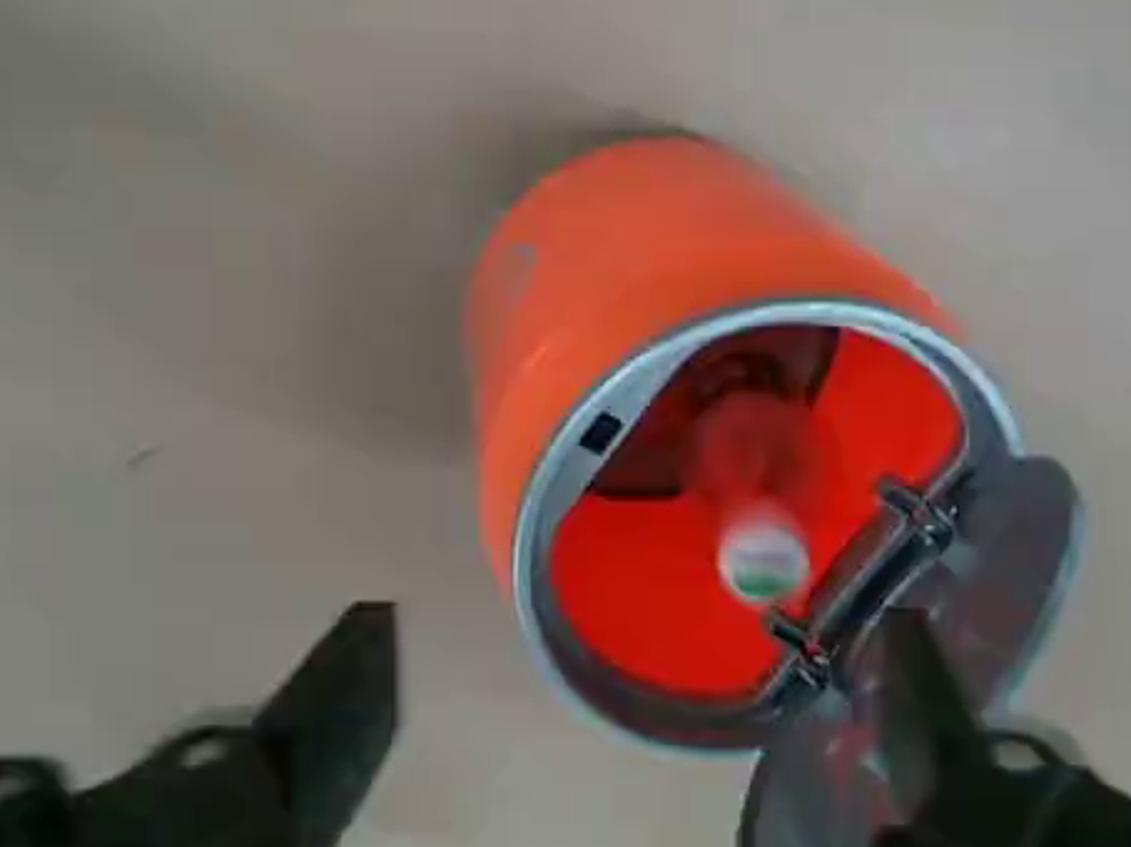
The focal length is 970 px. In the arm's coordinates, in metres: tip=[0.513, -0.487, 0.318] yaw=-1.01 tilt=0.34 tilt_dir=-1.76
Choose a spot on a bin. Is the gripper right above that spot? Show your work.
Bin: pixel (641, 335)
Spot straight below the gripper: (549, 321)
Offset right in the picture ≈ 0.022 m
Offset up in the picture ≈ 0.006 m
Picture right, in the arm's axes = (cos(yaw), sin(yaw)) = (cos(-1.01), sin(-1.01)) = (0.532, -0.847)
Picture up, in the arm's axes = (-sin(yaw), cos(yaw)) = (0.847, 0.532)
Move = offset right · picture right + offset up · picture up = 0.022 · (0.532, -0.847) + 0.006 · (0.847, 0.532) = (0.017, -0.015) m
Goal = tip + move = (0.513, -0.487) + (0.017, -0.015) = (0.530, -0.502) m
Distance to move = √(0.017² + (-0.015)²) = 0.023 m
Lined up (within 0.02 m)? 0.023 ≥ 0.02, so no
